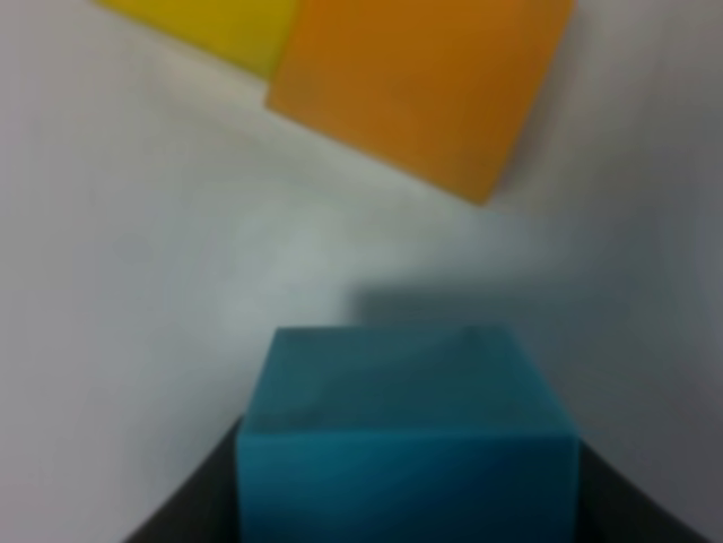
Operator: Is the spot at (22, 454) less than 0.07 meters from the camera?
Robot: No.
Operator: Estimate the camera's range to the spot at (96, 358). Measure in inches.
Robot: 6.2 inches.
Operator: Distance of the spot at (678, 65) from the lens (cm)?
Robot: 13.9 centimeters.
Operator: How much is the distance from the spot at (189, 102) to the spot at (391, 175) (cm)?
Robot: 4.8 centimeters.
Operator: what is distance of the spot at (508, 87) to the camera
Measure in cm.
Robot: 12.7 centimeters.
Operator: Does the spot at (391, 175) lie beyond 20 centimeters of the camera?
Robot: No.
